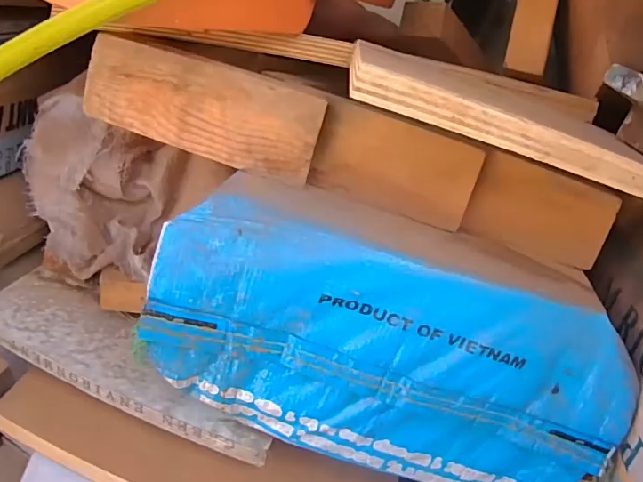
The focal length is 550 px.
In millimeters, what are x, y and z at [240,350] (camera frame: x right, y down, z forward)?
(-54, 70, 345)

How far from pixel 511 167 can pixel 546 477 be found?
0.769 ft

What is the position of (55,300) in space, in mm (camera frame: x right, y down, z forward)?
(-268, 60, 496)

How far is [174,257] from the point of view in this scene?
315mm

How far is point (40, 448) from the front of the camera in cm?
42.6

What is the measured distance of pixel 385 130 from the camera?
0.356 meters

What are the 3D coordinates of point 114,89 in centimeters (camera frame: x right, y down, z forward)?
(-15.6, -10.6, 37.1)

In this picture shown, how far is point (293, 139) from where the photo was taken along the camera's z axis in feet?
1.161

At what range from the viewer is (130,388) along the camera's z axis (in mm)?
428

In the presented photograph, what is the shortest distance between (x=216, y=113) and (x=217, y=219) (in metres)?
0.089

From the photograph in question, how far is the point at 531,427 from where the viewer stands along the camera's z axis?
0.344 metres

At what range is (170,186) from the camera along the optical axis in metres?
0.512

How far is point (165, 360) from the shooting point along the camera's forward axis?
0.345 m

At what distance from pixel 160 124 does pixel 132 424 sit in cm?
23.9

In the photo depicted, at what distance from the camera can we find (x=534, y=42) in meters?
0.467
